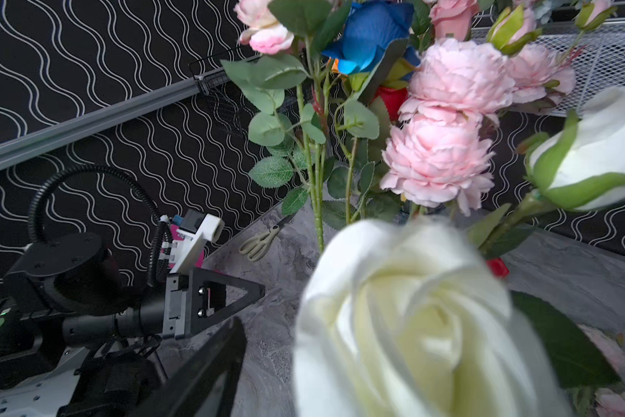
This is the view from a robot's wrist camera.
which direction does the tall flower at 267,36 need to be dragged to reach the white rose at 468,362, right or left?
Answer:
Right.
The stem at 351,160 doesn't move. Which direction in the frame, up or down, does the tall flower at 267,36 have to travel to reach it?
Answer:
Down.
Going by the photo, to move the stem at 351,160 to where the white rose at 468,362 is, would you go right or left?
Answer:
Right.
